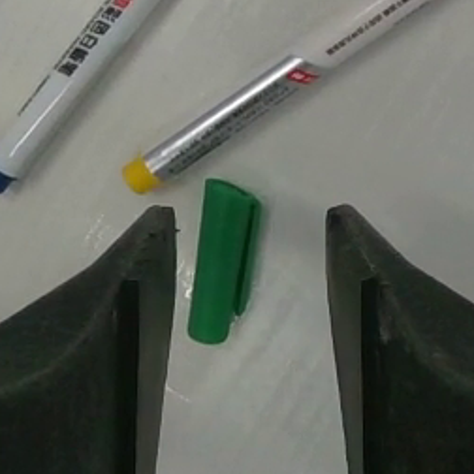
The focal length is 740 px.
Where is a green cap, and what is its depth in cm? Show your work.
Location: (222, 258)
Edge pixels: (215, 344), (234, 185)
Apparent size = sqrt((234 - 215)^2 + (344 - 185)^2) = 160 px
Actual size: about 4.2 cm
Distance = focal length * actual size / apparent size = 740 * 4.2 / 160 = 19.4 cm
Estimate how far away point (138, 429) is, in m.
0.10
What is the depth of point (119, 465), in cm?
8.9
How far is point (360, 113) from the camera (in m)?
0.18
